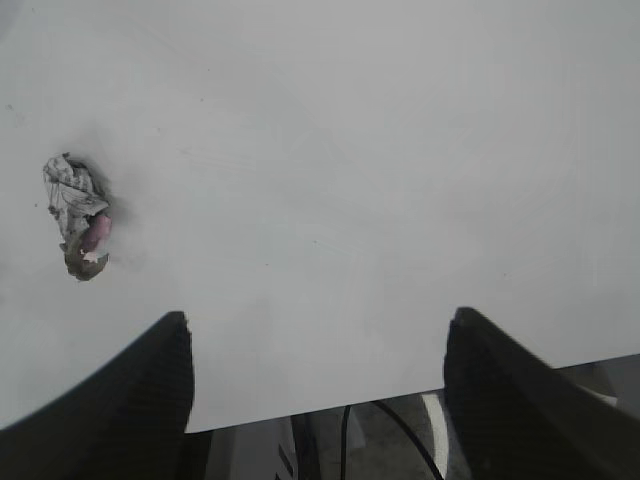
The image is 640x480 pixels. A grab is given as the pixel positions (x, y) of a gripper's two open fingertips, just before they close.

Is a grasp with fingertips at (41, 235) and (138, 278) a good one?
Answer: Yes

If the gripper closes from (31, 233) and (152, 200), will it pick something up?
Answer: Yes

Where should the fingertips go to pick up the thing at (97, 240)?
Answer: [[52, 216], [134, 203]]

